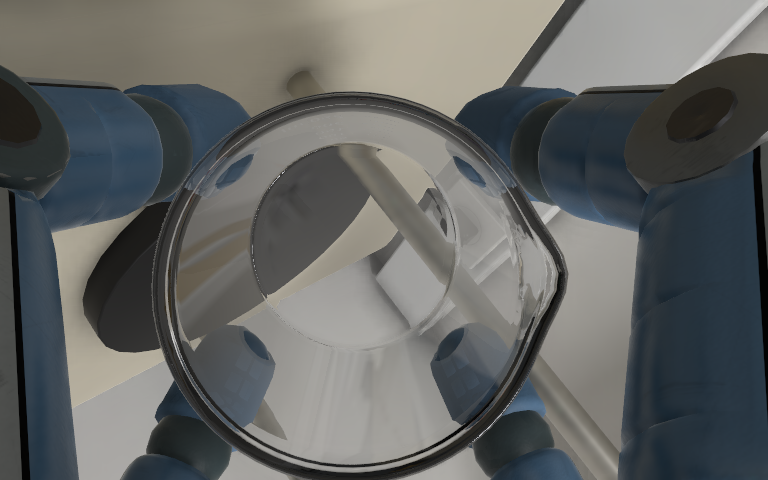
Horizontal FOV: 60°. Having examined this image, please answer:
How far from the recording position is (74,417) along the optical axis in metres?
0.687

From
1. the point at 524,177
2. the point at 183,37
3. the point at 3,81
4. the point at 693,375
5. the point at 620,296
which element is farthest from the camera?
the point at 620,296

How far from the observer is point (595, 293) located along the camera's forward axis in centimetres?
71.1

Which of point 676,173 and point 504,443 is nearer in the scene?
point 676,173

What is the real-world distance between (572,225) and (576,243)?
2.0cm

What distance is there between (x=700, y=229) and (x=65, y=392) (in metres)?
0.065

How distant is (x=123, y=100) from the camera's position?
0.101m

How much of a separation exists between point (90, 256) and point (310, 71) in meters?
0.121

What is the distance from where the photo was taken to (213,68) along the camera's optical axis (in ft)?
0.758

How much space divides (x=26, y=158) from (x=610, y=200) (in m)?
0.075

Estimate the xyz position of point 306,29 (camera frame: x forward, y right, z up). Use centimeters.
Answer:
(24.7, -2.9, 7.8)

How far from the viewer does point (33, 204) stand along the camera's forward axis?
73 mm

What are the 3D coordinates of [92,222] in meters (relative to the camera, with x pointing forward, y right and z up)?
(0.099, -0.044, 0.003)

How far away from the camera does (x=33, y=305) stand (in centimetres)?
6.3

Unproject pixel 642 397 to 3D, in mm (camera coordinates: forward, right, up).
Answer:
(62, 24, -15)

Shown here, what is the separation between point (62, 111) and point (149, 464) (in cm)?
8.5

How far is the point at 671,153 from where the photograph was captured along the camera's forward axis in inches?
3.15

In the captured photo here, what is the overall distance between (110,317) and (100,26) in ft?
0.510

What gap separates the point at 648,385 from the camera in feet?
0.201

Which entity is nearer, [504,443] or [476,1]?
[504,443]

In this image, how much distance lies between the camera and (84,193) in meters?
0.090

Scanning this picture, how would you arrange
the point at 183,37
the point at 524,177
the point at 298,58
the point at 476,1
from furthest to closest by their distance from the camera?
the point at 476,1, the point at 298,58, the point at 183,37, the point at 524,177

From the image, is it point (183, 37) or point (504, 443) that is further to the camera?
point (183, 37)
